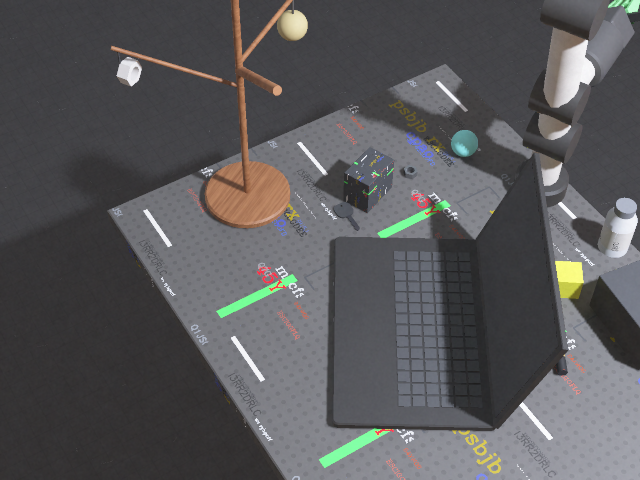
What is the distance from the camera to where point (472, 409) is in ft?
4.74

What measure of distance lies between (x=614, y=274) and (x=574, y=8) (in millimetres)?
380

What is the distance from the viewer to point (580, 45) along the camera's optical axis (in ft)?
4.66

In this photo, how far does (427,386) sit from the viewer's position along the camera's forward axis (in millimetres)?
1465

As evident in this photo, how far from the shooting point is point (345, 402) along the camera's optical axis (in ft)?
4.76

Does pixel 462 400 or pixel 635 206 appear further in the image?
pixel 635 206

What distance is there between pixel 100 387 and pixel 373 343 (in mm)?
1122

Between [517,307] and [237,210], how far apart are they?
466 mm

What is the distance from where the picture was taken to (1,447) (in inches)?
92.94

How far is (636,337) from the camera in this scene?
1.47m

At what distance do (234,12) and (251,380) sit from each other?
1.609 feet

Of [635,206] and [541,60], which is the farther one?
[541,60]

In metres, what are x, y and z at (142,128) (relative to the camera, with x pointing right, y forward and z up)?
(-0.484, 2.979, 0.304)

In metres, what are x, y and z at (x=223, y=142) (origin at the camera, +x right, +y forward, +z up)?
(-0.260, 2.948, 0.263)

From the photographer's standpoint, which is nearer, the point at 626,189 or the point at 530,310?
the point at 530,310

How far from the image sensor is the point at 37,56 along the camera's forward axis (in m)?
3.16

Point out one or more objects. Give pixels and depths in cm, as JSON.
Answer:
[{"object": "laptop", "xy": [448, 321], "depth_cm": 153.4}, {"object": "box", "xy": [368, 179], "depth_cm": 163.4}]

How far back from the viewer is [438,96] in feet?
6.04
